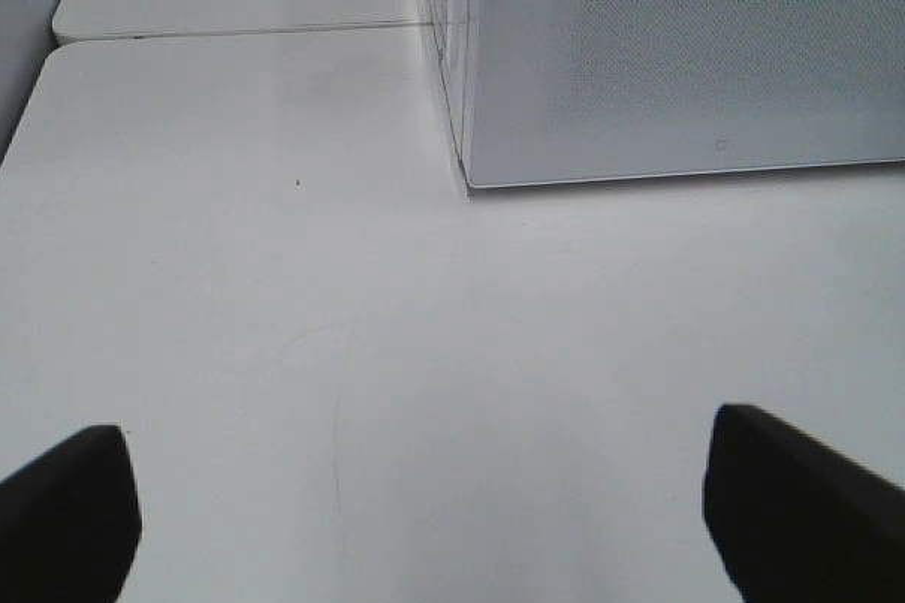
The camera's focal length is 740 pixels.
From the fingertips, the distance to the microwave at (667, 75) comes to 426 mm.
